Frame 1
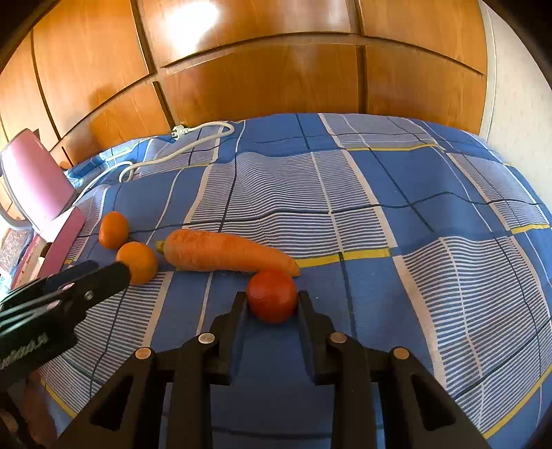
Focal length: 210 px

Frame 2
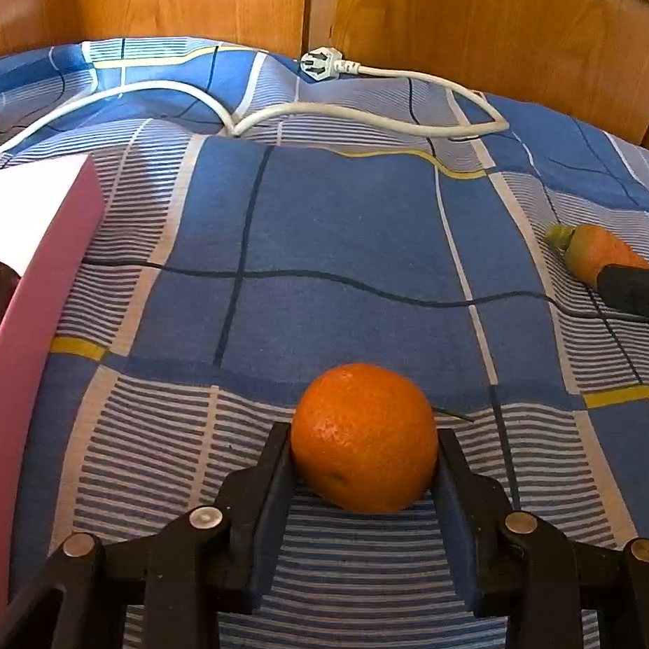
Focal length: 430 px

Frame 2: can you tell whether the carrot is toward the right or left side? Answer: Right.
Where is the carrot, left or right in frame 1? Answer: Left.
